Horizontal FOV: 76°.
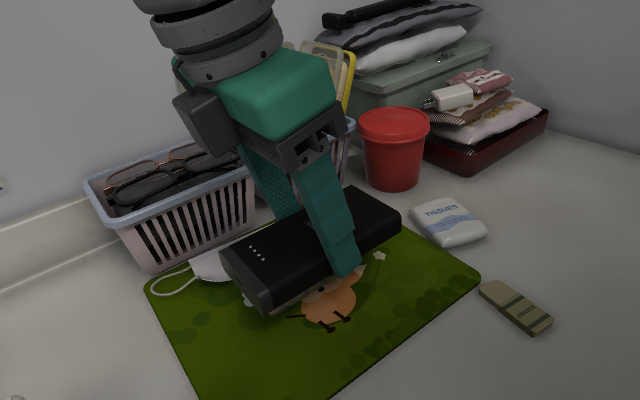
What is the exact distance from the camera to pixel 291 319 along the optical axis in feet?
1.173

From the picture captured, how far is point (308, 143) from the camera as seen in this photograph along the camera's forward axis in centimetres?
23.5

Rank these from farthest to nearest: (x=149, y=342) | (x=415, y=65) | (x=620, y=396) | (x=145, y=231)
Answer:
(x=415, y=65) → (x=145, y=231) → (x=149, y=342) → (x=620, y=396)

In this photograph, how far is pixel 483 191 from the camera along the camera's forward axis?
496 mm

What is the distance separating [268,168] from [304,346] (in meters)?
0.149

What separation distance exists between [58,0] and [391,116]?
358mm

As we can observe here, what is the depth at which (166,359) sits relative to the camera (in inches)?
13.30

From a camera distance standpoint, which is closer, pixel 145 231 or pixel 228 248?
pixel 228 248

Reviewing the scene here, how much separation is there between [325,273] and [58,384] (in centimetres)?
23.2

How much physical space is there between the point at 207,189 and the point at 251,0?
22.8cm

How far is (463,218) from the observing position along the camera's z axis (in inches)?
17.08

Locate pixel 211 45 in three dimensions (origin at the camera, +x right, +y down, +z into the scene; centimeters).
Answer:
(-5.7, -8.1, 21.3)

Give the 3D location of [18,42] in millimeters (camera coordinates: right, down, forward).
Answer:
(-269, -141, 365)

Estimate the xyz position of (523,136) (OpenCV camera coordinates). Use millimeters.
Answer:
(279, -87, 561)

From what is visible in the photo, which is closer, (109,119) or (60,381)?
(60,381)

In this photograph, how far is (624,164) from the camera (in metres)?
0.518

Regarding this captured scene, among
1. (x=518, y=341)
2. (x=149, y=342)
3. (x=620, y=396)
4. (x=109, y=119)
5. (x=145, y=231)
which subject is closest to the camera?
(x=620, y=396)

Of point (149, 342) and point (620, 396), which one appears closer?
point (620, 396)

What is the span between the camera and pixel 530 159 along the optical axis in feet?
1.798

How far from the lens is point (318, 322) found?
0.352 m

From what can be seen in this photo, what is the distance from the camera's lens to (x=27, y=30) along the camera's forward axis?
1.199 ft

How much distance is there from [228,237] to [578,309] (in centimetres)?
34.3

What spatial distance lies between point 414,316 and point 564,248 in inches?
6.99
